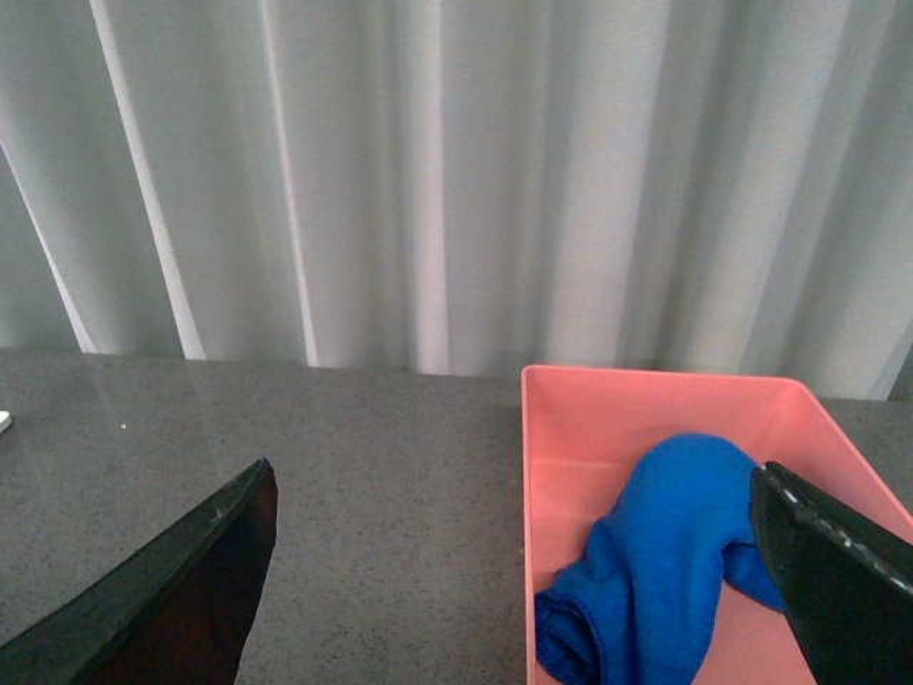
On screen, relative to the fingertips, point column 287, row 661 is lower.
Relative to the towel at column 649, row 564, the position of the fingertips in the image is higher.
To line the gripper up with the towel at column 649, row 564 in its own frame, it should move 12 cm right and 24 cm down.
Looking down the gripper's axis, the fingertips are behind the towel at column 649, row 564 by 18 cm.
